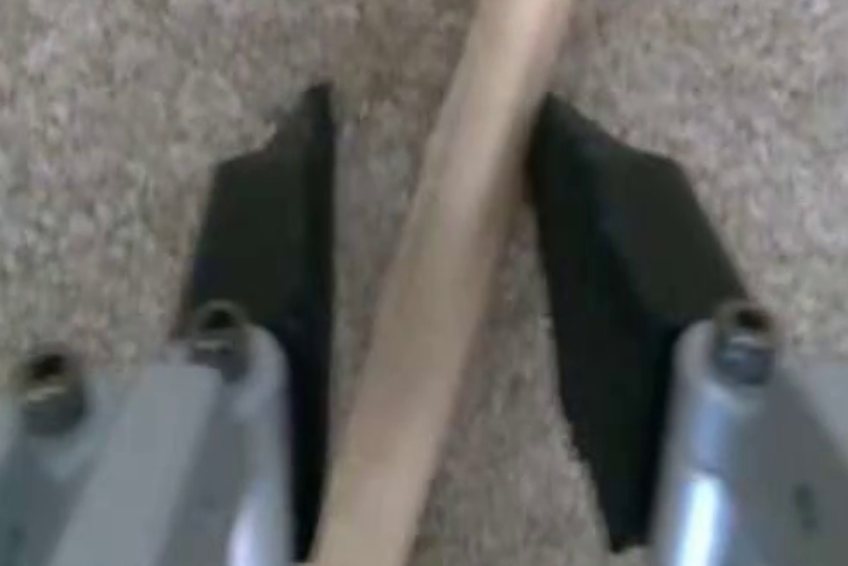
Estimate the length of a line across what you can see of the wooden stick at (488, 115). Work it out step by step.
True size ≈ 1.3 cm
Opposite edges: (444, 102), (527, 128)
Size in the image = √((527 − 444)² + (128 − 102)²) = 87 px
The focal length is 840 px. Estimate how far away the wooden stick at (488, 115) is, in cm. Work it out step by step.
Distance from the camera = focal length × true size ÷ size in the image = 840 × 1.3 ÷ 87 = 12.6 cm
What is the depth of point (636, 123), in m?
0.14
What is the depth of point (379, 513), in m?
0.13
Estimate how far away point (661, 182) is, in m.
0.10
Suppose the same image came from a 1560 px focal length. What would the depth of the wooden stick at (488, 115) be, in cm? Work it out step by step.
Distance from the camera = focal length × true size ÷ size in the image = 1560 × 1.3 ÷ 87 = 23.3 cm
